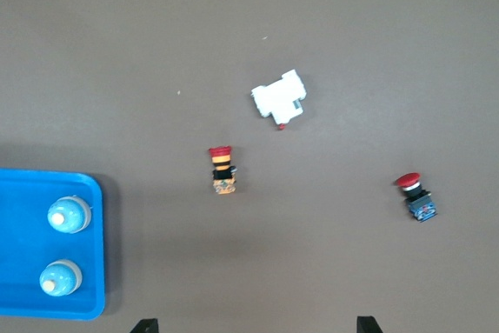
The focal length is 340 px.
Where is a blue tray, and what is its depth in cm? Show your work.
Position in the image: (31, 245)
Opposite edges: (52, 171), (52, 317)
Size in the image = 317 - 171 = 146 px
Real size ≈ 26.3 cm
Distance from the camera = focal length × real size / size in the image = 340 × 26.3 / 146 = 61.2 cm
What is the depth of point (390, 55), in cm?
54.2
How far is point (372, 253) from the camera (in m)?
0.595
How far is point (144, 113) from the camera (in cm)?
56.6
